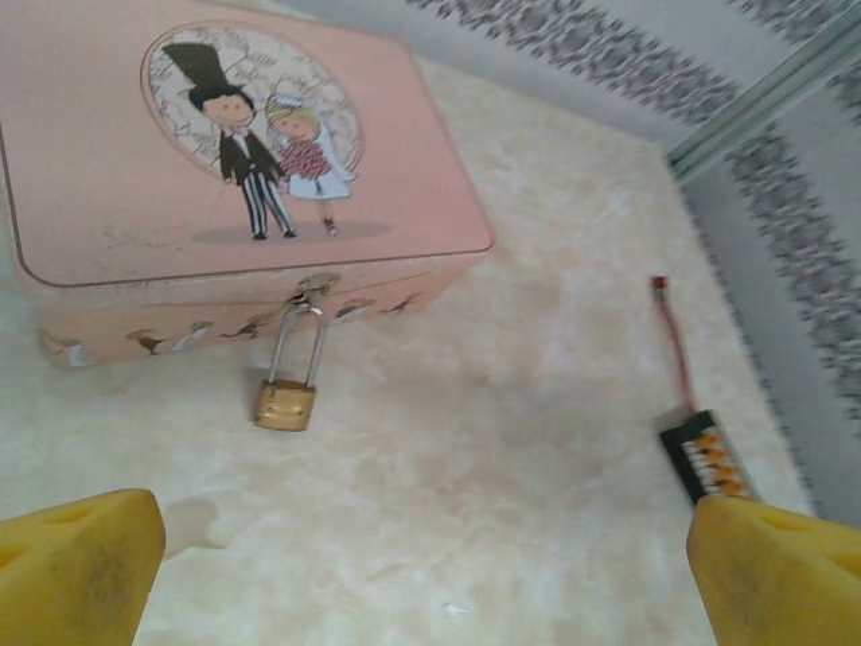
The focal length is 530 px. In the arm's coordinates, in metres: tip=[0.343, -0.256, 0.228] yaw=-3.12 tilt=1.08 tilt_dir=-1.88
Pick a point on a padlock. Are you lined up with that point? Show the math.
Padlock: at (287, 403)
Where the gripper would land if it went straight down: (192, 591)
Gap right in the picture: about 0.025 m
Gap up in the picture: about 0.093 m
Picture right, in the arm's axes = (cos(yaw), sin(yaw)) = (cos(-3.12), sin(-3.12)) = (-1.000, -0.022)
Picture up, in the arm's axes = (-sin(yaw), cos(yaw)) = (0.022, -1.000)
Move = gap right * picture right + gap up * picture up = 0.025 * (-1.000, -0.022) + 0.093 * (0.022, -1.000) = (-0.023, -0.094) m
Goal = tip + move = (0.343, -0.256) + (-0.023, -0.094) = (0.320, -0.350) m
Length of the move = sqrt((-0.023)^2 + (-0.094)^2) = 0.097 m
Lined up (within 0.02 m)? 0.097 >= 0.02, so no
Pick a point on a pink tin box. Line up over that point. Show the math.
Pink tin box: at (242, 162)
Where the gripper would land if it went straight down: (192, 591)
Gap right in the picture: about -0.033 m (measured parallel to the ground, though from here the point appears right of the landing spot)
Gap up in the picture: about 0.186 m
Picture right, in the arm's axes = (cos(yaw), sin(yaw)) = (cos(-3.12), sin(-3.12)) = (-1.000, -0.022)
Picture up, in the arm's axes = (-sin(yaw), cos(yaw)) = (0.022, -1.000)
Move = gap right * picture right + gap up * picture up = -0.033 * (-1.000, -0.022) + 0.186 * (0.022, -1.000) = (0.037, -0.185) m
Goal = tip + move = (0.343, -0.256) + (0.037, -0.185) = (0.380, -0.441) m
Length of the move = sqrt(0.037^2 + (-0.185)^2) = 0.189 m
Already lined up (within 0.02 m)? 0.189 >= 0.02, so no
